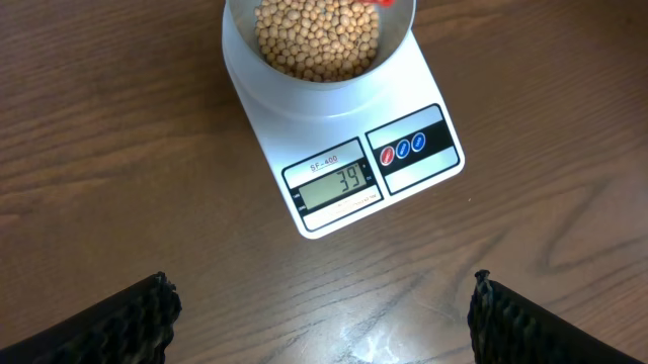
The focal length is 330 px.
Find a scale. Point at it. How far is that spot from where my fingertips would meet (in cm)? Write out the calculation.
Where the fingertips would meet: at (323, 299), depth ≈ 9.5 cm
Scale: at (358, 141), depth ≈ 26.3 cm
Forward = object depth − fingertip depth = 26.3 − 9.5 = 16.8 cm
Right of the fingertips ≈ 2.6 cm
Down from the fingertips ≈ -6.7 cm
Straight-line distance = √(forward² + right² + down²) = √(16.8² + 2.6² + (-6.7)²) = 18.3 cm
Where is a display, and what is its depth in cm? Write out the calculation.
Location: (345, 180)
Edge pixels: (303, 198), (362, 173)
Size in pixels = √((362 − 303)² + (198 − 173)²) = 64 px
Actual size ≈ 5.1 cm
Depth = focal length × actual size ÷ size in pixels = 330 × 5.1 ÷ 64 = 26.3 cm
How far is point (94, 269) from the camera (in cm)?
25.9
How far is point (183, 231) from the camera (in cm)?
26.7
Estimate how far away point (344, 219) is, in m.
0.264
